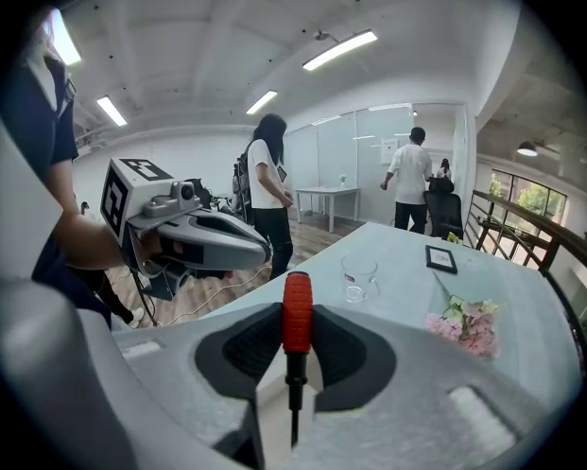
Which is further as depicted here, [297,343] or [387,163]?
[387,163]

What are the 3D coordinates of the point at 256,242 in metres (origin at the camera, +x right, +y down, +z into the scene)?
(-0.035, 0.007, 0.134)

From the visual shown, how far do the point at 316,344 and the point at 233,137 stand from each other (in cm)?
540.1

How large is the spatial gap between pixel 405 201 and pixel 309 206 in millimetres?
2858

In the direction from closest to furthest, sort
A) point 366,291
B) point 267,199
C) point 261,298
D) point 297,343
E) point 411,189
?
point 297,343 → point 366,291 → point 261,298 → point 267,199 → point 411,189

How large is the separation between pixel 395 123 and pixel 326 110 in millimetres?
1712

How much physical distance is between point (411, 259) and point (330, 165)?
339.1cm

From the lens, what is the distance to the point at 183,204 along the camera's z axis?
141 mm

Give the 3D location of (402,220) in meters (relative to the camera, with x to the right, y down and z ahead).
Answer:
(1.337, -0.174, 1.496)

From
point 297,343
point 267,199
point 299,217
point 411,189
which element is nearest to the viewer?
point 297,343

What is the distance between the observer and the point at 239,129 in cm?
382.8

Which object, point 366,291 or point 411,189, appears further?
point 411,189

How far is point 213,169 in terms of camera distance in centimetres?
388.1

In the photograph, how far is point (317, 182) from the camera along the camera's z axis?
145.89 inches

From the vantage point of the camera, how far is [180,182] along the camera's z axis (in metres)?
0.133

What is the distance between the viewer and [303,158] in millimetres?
3785

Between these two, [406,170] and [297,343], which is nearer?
[297,343]

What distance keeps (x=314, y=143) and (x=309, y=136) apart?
0.266 metres

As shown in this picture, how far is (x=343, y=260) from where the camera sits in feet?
1.049

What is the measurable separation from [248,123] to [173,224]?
17.671 feet

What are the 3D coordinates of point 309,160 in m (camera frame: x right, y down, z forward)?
(0.441, -2.074, 3.669)

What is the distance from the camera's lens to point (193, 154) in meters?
3.423

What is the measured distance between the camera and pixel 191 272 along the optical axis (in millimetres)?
170
